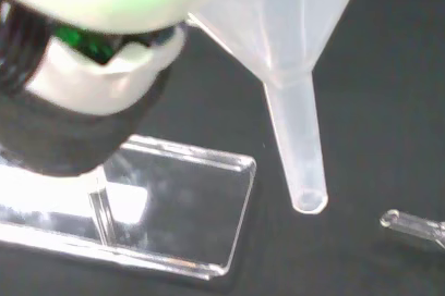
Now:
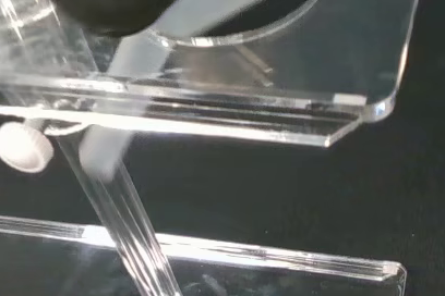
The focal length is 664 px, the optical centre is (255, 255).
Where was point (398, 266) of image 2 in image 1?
[251, 160]
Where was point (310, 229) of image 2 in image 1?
[193, 132]
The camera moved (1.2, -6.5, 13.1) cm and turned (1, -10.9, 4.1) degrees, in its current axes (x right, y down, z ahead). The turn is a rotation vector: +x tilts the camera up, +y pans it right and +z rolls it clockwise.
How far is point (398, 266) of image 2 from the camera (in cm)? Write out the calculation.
In image 1: (251, 160)
Lens distortion: small
Corrected for the turn = (251, 160) rotated by (-1, 10.9, -4.1) degrees = (372, 166)
Parallax in y = 166 - 266 = -100 px
Pixels from centre = 166 - 255 = -89 px
Depth = (focal length · move down - pixels from centre · move ahead) / parallax = (664 · (-6.5) - (-89) · 13.1) / (-100) = (-4316 - (-1165.9)) / (-100) = -3150.1 / (-100) = 31.5 cm
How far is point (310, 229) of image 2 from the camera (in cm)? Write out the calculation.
In image 1: (193, 132)
Lens distortion: small
Corrected for the turn = (193, 132) rotated by (-1, 10.9, -4.1) degrees = (311, 144)
Parallax in y = 144 - 229 = -85 px
Pixels from centre = 144 - 255 = -111 px
Depth = (focal length · move down - pixels from centre · move ahead) / parallax = (664 · (-6.5) - (-111) · 13.1) / (-85) = (-4316 - (-1454.1)) / (-85) = -2861.9 / (-85) = 33.7 cm
